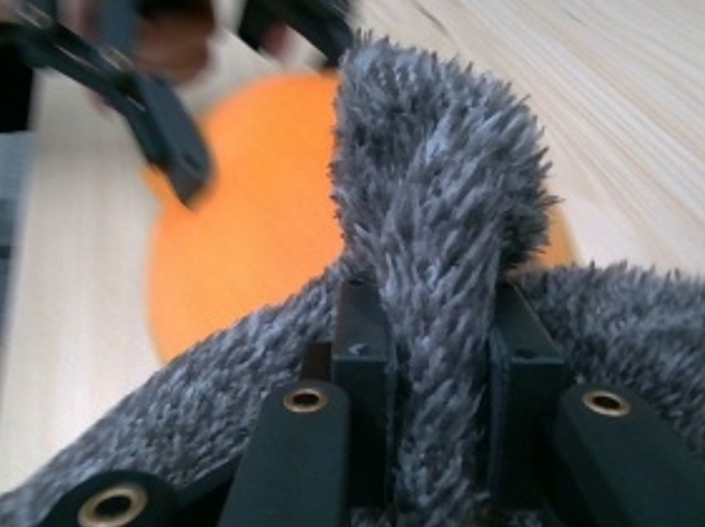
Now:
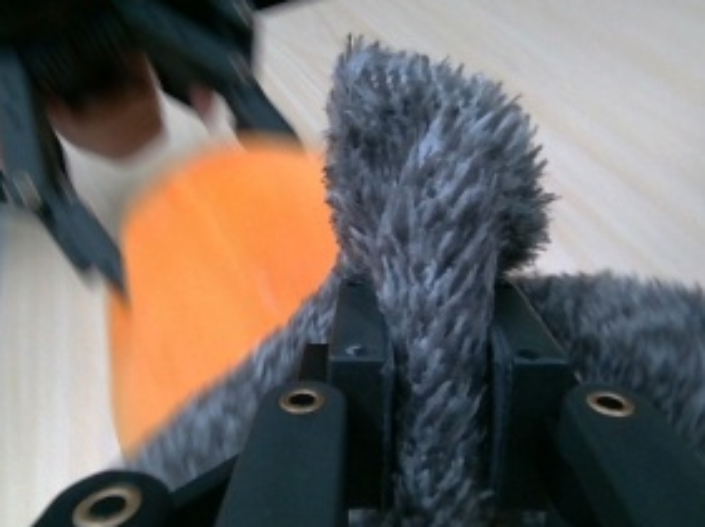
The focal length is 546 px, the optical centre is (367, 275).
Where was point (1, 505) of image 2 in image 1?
[22, 411]
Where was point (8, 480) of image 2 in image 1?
[31, 387]
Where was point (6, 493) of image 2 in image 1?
[28, 399]
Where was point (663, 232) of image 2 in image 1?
out of view
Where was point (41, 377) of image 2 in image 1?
[67, 291]
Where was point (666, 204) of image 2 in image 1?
out of view
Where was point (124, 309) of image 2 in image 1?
moved
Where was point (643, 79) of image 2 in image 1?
out of view
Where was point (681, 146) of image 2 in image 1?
out of view
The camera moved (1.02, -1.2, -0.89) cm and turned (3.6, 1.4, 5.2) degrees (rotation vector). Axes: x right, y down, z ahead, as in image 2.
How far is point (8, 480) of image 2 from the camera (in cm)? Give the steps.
Same point in image 1: (31, 387)
Lens distortion: small
Without the rotation = (31, 387) rotated by (-3.6, -1.4, -5.2) degrees = (20, 457)
Disparity in y = 457 - 480 = -23 px
Pixels from centre = 457 - 275 = 182 px
Depth = (focal length * move down - pixels from centre * move ahead) / disparity = (546 * (-1.2) - 182 * (-0.89)) / (-23) = (-655.2 - (-161.98)) / (-23) = -493.22 / (-23) = 21.4 cm
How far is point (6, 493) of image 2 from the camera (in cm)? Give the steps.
Same point in image 1: (28, 399)
Lens distortion: small
Without the rotation = (28, 399) rotated by (-3.6, -1.4, -5.2) degrees = (17, 470)
Disparity in y = 470 - 493 = -23 px
Pixels from centre = 470 - 275 = 195 px
Depth = (focal length * move down - pixels from centre * move ahead) / disparity = (546 * (-1.2) - 195 * (-0.89)) / (-23) = (-655.2 - (-173.55)) / (-23) = -481.65 / (-23) = 20.9 cm
